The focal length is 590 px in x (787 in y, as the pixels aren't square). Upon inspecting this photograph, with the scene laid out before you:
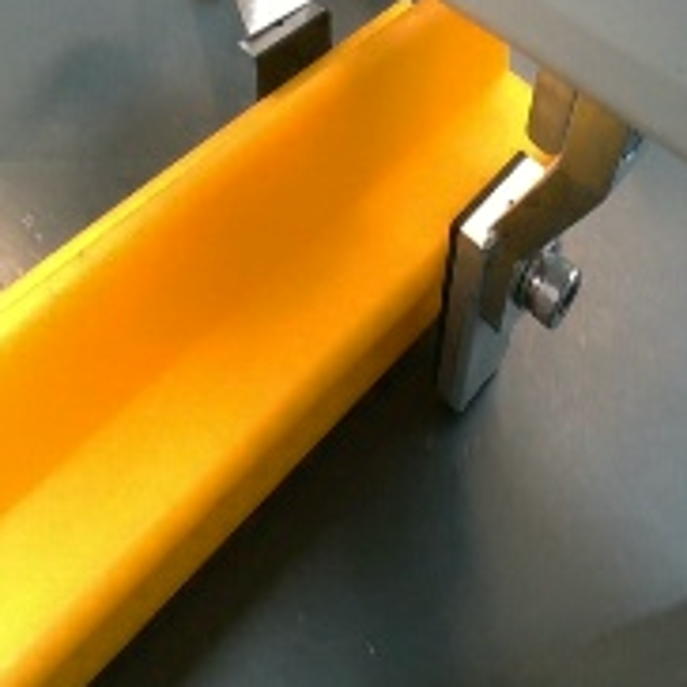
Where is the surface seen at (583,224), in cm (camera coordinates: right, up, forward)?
(6.7, 2.5, 16.6)

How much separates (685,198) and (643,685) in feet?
0.39

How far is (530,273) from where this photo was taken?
0.351ft

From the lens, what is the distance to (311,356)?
0.360 ft

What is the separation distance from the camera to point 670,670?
91 mm

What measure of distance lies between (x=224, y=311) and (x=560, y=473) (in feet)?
0.25

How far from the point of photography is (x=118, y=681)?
0.11 m

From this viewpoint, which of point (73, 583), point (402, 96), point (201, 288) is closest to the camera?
point (73, 583)

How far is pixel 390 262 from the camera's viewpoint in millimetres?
120

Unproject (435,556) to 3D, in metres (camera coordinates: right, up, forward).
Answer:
(0.019, -0.033, 0.120)

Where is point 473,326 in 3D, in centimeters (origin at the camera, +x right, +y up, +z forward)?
(2.5, 0.2, 11.4)

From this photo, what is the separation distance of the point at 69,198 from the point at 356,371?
107mm

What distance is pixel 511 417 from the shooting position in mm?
135

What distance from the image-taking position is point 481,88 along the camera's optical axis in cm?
14.4

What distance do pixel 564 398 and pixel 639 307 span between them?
32mm

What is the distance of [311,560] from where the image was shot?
0.12 meters

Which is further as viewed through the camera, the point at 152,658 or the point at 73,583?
the point at 152,658

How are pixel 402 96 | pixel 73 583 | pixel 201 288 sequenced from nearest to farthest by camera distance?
pixel 73 583
pixel 201 288
pixel 402 96

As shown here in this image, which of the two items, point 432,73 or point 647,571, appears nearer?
point 647,571

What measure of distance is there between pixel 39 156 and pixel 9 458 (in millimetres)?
115

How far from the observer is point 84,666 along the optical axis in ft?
0.33

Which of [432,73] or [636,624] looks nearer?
[636,624]

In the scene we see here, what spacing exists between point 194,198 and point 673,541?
110mm
